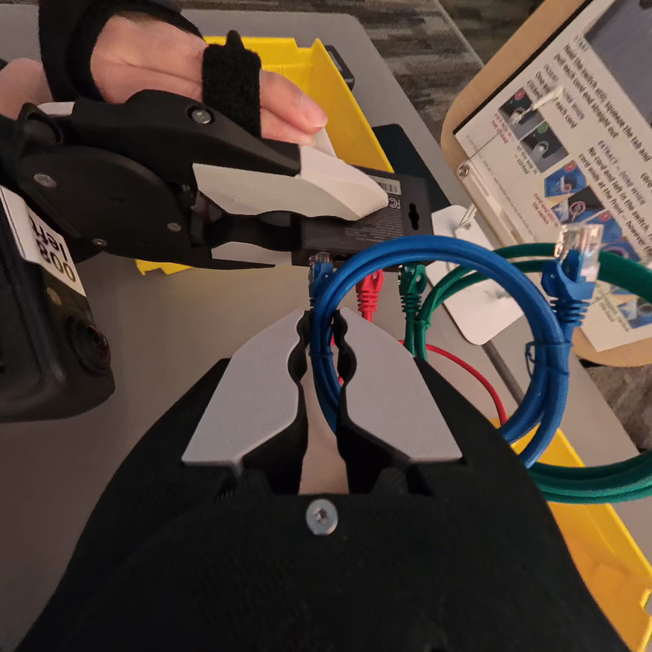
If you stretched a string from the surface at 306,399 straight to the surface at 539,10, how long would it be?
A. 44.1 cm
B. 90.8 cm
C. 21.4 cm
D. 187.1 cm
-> A
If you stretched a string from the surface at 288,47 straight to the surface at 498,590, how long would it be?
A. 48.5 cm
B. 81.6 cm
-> A
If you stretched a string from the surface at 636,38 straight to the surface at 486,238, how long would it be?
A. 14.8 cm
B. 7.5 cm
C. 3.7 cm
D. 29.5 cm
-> D
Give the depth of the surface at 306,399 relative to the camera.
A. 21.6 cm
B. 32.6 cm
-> B
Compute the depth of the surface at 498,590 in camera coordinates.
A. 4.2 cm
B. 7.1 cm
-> A
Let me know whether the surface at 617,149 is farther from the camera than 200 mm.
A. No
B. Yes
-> B
